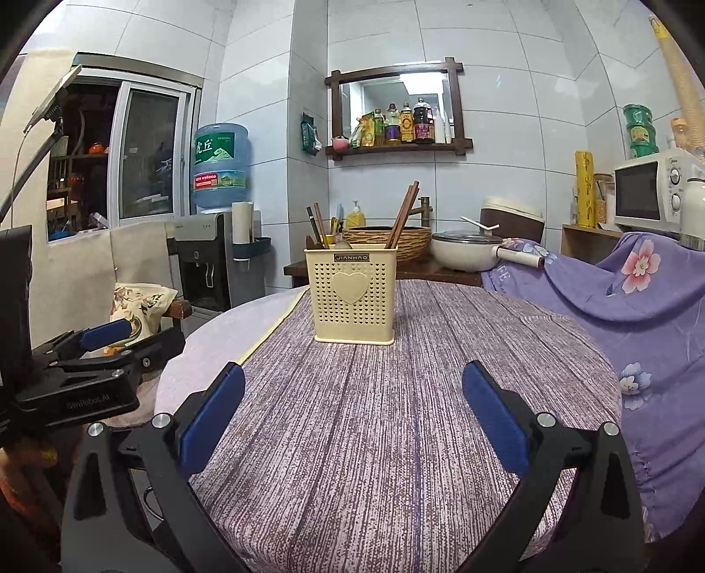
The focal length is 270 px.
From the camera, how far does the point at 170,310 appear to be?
1.963 ft

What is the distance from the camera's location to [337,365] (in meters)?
0.37

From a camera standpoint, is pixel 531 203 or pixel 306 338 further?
pixel 531 203

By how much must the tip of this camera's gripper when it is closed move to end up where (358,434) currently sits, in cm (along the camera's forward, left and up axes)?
(10.9, -0.5, -11.2)

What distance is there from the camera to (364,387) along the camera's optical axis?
320mm

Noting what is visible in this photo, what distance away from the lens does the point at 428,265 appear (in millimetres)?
1053

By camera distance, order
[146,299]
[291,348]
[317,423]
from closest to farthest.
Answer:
1. [317,423]
2. [291,348]
3. [146,299]

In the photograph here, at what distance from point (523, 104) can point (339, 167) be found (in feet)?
3.60

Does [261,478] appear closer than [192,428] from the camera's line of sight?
No

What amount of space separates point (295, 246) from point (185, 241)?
0.52 m

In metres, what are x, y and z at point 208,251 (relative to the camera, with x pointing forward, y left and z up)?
(0.991, 0.585, 0.132)

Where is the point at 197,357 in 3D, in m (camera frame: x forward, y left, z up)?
(0.382, 0.255, -0.120)

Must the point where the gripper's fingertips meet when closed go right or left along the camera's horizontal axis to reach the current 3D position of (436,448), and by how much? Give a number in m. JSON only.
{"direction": "right", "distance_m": 0.077}

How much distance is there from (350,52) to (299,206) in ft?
3.46

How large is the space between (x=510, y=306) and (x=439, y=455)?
47.4 centimetres

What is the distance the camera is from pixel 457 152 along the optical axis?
3.774 feet

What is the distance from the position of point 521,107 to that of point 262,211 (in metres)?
1.42

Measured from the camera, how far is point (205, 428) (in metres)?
0.07

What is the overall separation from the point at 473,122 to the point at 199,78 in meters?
1.48

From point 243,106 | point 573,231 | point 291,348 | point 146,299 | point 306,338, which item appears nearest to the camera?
point 291,348

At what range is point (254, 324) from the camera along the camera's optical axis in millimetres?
520

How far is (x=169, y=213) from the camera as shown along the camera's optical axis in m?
1.07

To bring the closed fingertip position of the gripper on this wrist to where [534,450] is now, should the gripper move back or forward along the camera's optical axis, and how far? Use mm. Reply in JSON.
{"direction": "back", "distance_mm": 74}

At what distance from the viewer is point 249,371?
13.90 inches

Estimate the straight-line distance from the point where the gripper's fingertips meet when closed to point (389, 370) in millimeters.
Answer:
244

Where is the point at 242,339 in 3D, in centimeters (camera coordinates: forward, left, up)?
(45.2, 19.8, -9.8)

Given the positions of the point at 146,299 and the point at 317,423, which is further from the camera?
the point at 146,299
